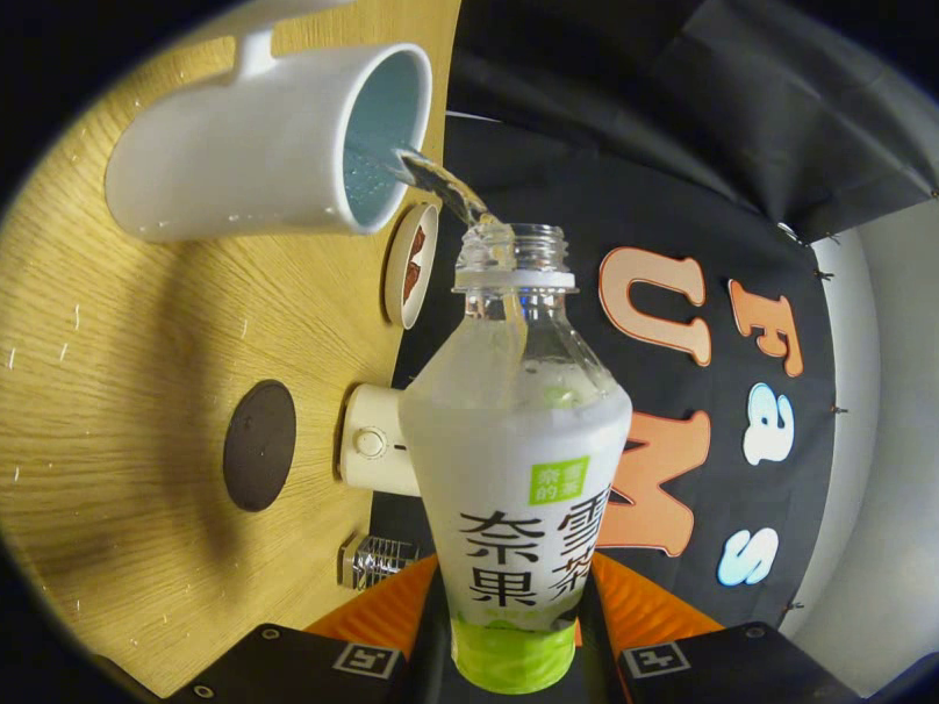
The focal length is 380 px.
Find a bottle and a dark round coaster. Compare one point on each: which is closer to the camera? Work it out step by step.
Bottle: at (514, 408), depth ≈ 7.5 cm
Dark round coaster: at (260, 429), depth ≈ 18.3 cm
Compare the depths: 7.5 < 18.3
Closer to the camera: bottle
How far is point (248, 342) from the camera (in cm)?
15.7
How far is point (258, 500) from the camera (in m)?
0.18
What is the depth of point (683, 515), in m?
0.76
